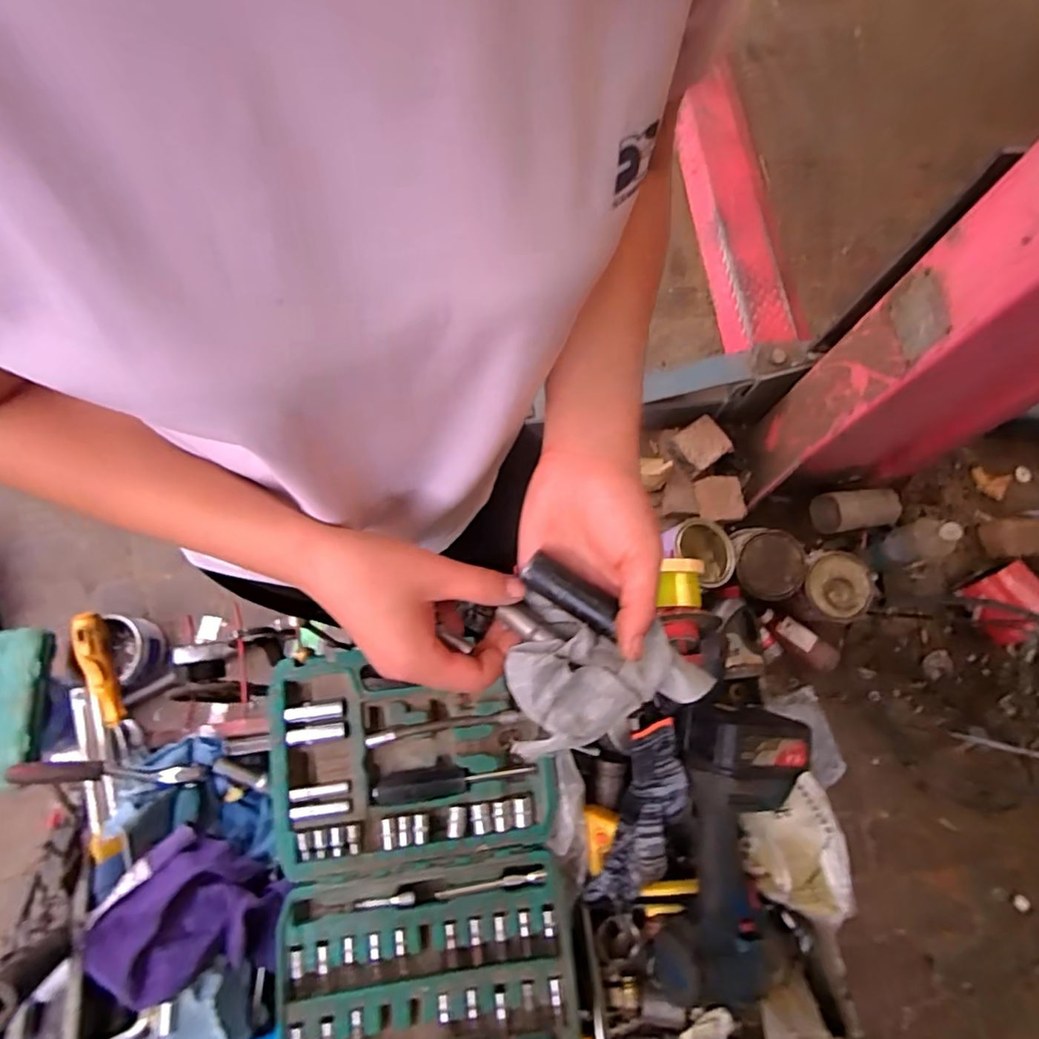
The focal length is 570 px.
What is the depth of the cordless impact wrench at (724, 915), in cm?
52.0
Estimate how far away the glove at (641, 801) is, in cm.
54.1
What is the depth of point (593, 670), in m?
0.300
